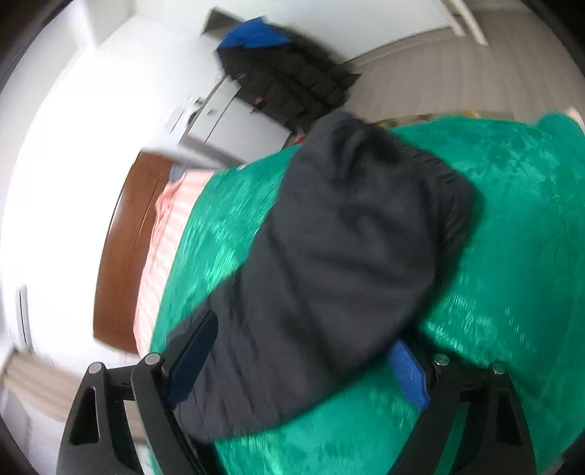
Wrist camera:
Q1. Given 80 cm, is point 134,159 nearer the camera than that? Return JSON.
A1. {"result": false}

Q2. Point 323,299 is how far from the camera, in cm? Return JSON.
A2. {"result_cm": 11.2}

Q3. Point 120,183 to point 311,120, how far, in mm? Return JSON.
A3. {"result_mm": 1527}

